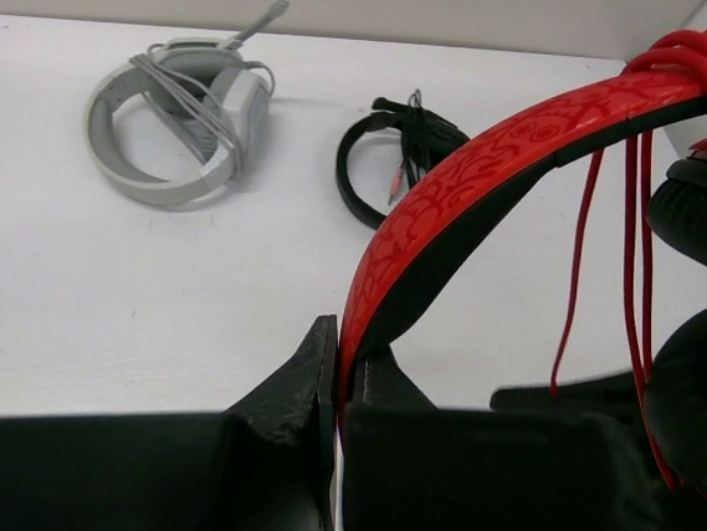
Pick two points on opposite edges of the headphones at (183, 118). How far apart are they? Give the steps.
True size ≈ 21.2 cm
Edge pixels: (89, 153), (273, 85)
Size in the image = √((273 − 89)² + (153 − 85)²) = 196 px
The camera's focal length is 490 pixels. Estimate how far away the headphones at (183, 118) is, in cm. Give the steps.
Depth = focal length × true size / size in the image = 490 × 21.2 / 196 = 53.0 cm
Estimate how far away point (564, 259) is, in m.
0.634
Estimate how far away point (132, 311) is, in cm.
48.2
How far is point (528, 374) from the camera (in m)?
0.548
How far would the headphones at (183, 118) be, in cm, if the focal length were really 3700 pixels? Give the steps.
Depth = focal length × true size / size in the image = 3700 × 21.2 / 196 = 400.2 cm
